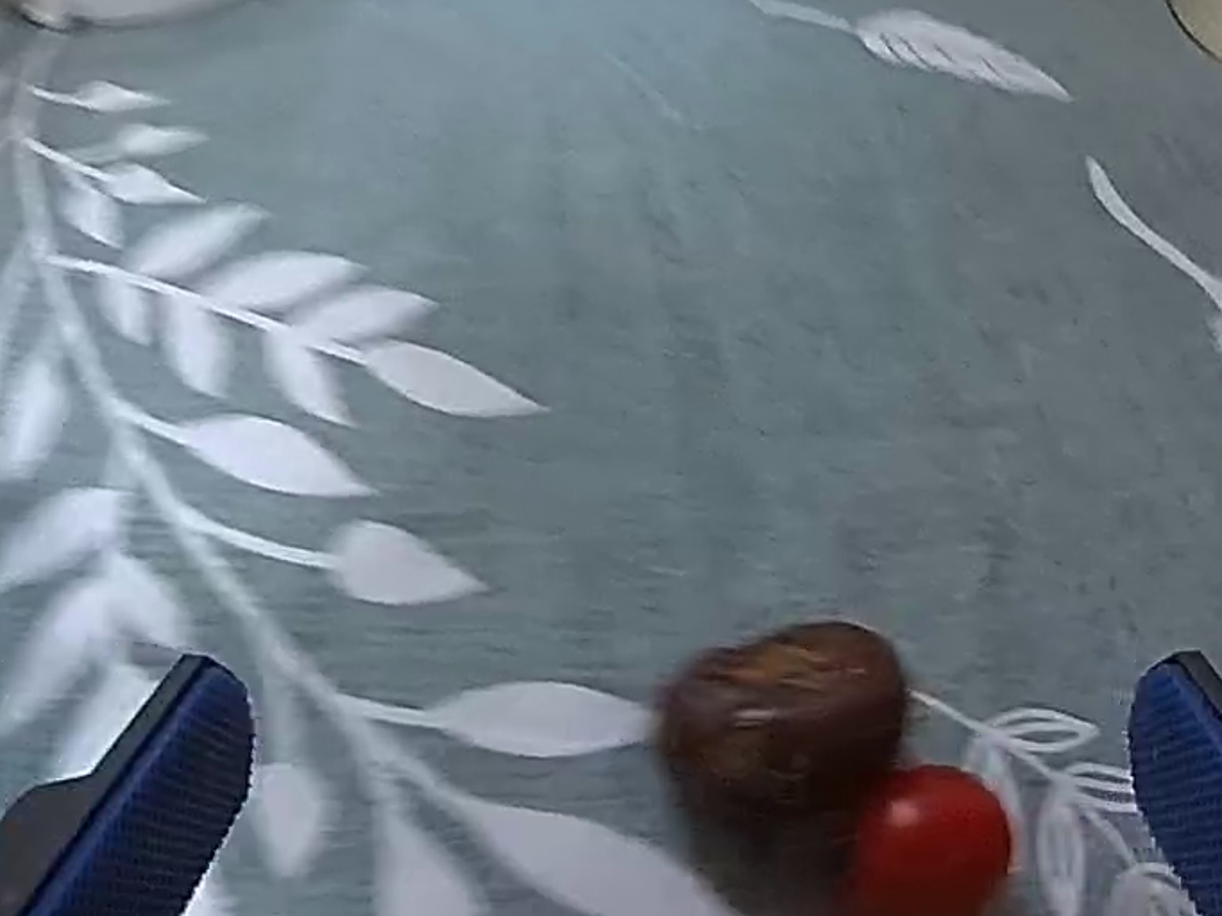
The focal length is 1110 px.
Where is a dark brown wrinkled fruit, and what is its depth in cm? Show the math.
Pixel: (786, 725)
Edge pixels: (666, 763), (906, 691)
Apparent size = sqrt((906 - 666)**2 + (763 - 691)**2) = 251 px
Real size ~ 4.0 cm
Depth = focal length * real size / apparent size = 1110 * 4.0 / 251 = 17.7 cm
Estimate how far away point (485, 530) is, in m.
0.220
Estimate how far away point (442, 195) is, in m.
0.293
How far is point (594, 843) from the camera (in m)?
0.176
